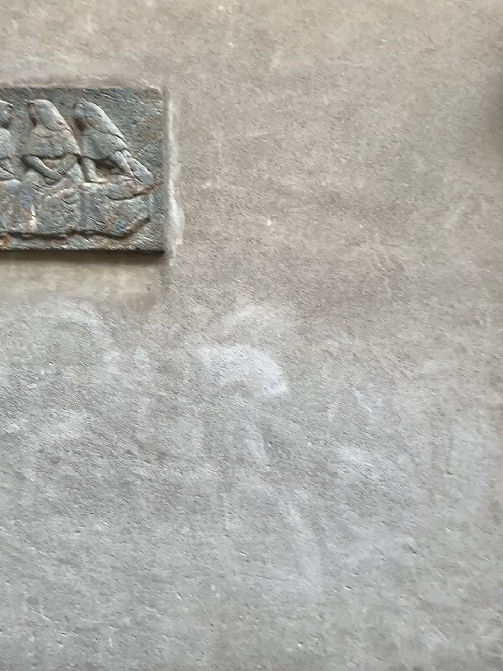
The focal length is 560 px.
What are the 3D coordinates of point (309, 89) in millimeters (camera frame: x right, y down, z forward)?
(219, -889, 2076)

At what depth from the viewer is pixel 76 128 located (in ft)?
6.52

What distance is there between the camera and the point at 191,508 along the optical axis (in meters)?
1.99

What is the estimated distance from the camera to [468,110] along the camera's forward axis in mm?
2090

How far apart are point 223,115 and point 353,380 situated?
3.55ft

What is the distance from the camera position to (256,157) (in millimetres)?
2055

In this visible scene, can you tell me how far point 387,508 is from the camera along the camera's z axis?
2.02 m

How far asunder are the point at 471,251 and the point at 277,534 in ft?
4.10

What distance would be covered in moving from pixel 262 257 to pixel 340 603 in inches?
49.9

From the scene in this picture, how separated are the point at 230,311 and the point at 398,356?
2.08 feet

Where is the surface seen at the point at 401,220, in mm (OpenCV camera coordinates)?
(558, -400, 2068)

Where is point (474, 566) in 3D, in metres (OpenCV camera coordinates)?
(0.80, 0.85, 1.99)

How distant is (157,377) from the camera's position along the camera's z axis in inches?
78.8

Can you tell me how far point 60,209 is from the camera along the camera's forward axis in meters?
1.97

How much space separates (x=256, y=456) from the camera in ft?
6.59

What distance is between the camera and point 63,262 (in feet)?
6.54

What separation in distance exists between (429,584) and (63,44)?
7.75ft

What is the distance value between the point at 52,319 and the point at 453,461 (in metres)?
1.53
